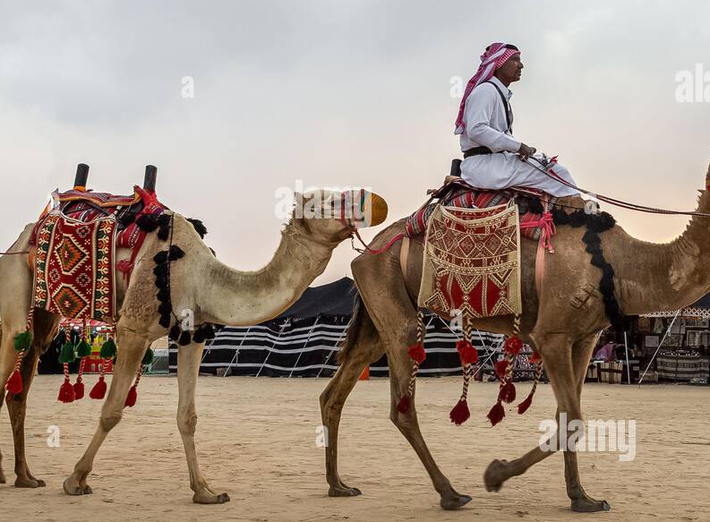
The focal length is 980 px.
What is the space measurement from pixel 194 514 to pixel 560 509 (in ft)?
8.53

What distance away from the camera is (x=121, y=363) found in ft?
25.4

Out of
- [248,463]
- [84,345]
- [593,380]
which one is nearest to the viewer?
[84,345]

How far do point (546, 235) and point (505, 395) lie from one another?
1.20 metres

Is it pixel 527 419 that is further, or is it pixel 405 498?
pixel 527 419

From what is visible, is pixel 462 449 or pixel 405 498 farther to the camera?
pixel 462 449

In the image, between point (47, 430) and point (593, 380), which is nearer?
point (47, 430)

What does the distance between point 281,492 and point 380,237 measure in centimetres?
224

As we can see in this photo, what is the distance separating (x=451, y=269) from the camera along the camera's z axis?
291 inches

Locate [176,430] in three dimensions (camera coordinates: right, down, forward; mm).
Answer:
(-2543, 2415, 13986)

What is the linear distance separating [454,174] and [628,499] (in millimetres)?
2996

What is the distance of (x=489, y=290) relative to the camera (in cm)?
725

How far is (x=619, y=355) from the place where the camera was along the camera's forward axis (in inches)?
1155

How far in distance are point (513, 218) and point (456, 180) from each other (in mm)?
689

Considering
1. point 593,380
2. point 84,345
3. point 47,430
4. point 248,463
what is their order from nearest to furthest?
point 84,345 < point 248,463 < point 47,430 < point 593,380

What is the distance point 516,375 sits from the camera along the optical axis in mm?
31192

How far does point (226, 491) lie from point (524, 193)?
3390 mm

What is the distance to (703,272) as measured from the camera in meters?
6.97

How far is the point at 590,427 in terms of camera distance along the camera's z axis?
576 inches

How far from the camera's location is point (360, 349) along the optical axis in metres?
8.17

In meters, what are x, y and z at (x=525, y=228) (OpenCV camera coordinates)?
(1.26, -0.24, 7.33)

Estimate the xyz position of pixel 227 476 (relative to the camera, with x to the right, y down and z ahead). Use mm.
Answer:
(-1166, 1978, 9006)

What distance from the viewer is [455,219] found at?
749cm
